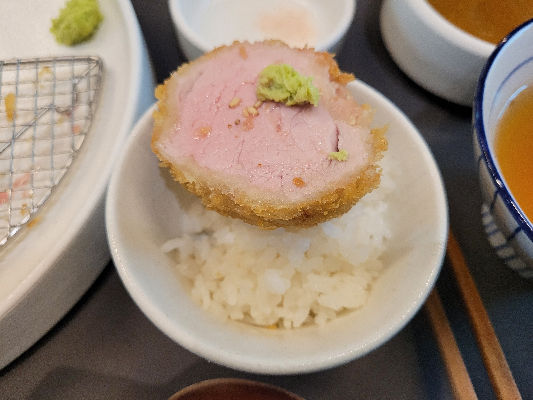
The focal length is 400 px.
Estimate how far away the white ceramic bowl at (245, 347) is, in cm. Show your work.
Endpoints: (105, 225), (449, 225)
True size ≈ 13.1 cm
Apparent size = 449 - 105 = 344 px
Distance = focal length × true size / apparent size = 400 × 13.1 / 344 = 15.2 cm
